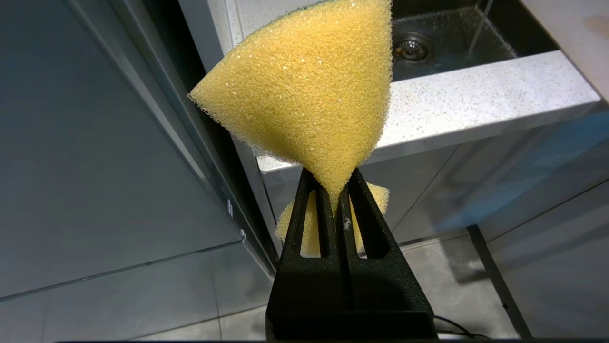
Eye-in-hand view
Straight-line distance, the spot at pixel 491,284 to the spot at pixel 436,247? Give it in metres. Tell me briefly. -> Close to 0.201 m.
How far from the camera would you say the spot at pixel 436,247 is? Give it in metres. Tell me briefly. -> About 1.060 m from the camera.
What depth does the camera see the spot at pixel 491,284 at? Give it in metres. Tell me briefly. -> 1.000 m, roughly.
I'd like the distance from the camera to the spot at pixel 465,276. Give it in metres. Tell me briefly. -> 1.013 m from the camera.
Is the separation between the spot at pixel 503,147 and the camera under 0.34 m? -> No
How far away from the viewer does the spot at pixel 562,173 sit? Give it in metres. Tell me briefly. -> I'd estimate 0.677 m.
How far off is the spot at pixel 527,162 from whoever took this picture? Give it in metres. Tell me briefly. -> Roughly 0.594 m.
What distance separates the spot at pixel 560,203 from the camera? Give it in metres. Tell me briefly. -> Roughly 0.717 m from the viewpoint.
